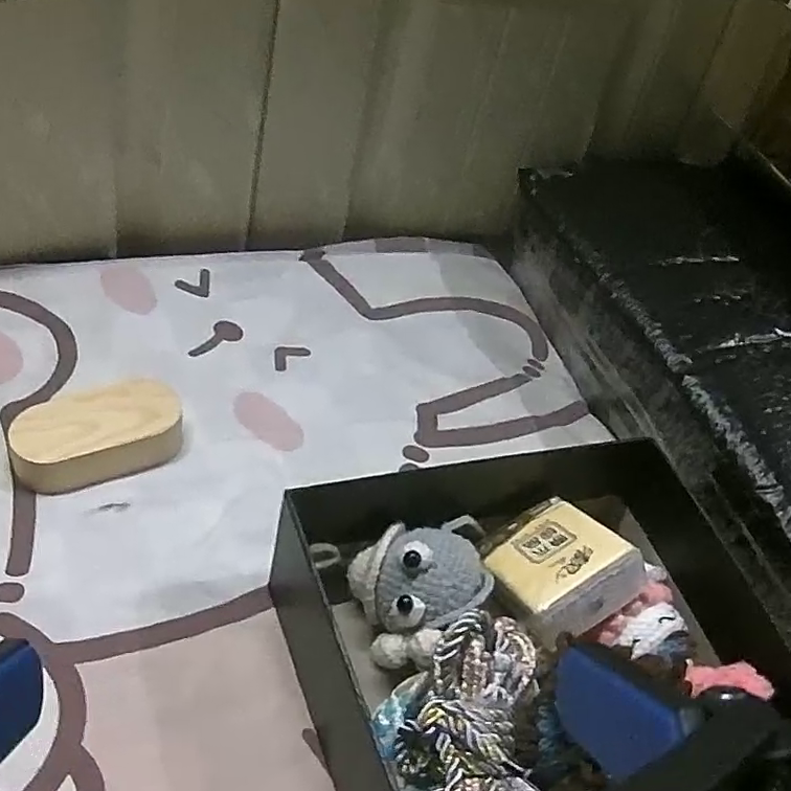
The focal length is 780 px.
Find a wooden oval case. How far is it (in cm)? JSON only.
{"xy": [96, 432], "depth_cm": 37.9}
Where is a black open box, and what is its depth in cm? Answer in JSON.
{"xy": [301, 580], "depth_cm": 30.1}
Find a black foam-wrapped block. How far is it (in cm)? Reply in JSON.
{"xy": [753, 370], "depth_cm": 39.1}
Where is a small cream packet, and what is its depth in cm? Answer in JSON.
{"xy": [564, 564], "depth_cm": 31.1}
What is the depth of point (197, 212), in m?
0.493
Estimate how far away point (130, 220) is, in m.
0.483
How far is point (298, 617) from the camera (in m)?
0.313
